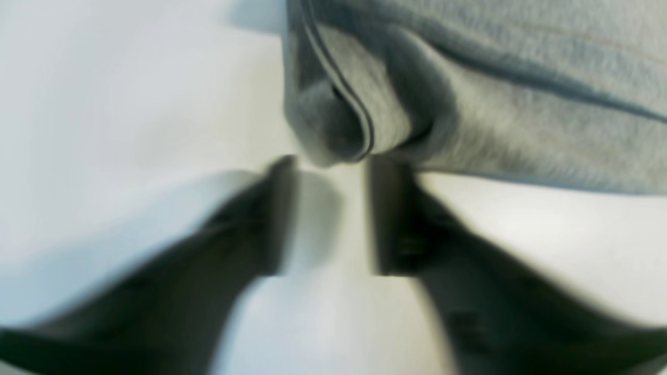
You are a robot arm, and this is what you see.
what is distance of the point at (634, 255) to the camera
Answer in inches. 5.3 in or so.
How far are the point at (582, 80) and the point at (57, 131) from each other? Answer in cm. I'd say 25.3 cm.
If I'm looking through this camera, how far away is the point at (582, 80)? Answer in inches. Estimated at 5.5 in.
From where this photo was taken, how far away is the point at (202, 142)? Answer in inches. Approximately 5.1 in.
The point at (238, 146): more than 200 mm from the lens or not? No.
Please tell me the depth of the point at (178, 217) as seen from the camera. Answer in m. 0.124 m from the camera.
